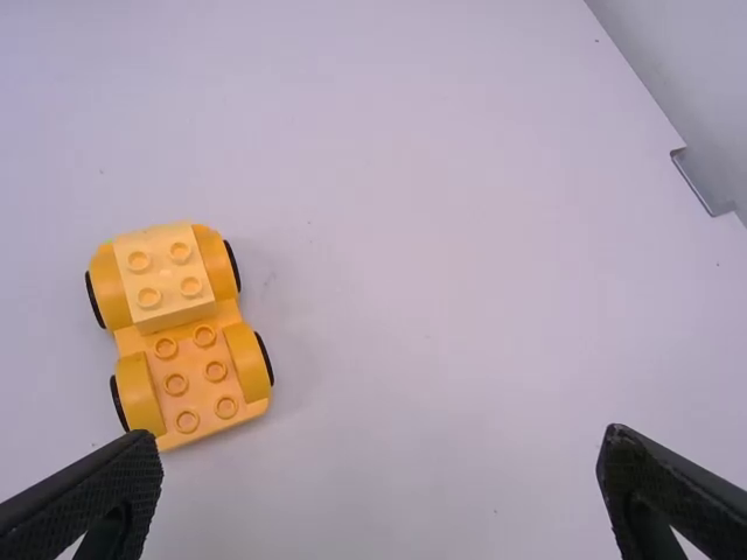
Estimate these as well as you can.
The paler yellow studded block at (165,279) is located 13 centimetres from the end effector's fingertips.
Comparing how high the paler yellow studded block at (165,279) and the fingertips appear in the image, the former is higher.
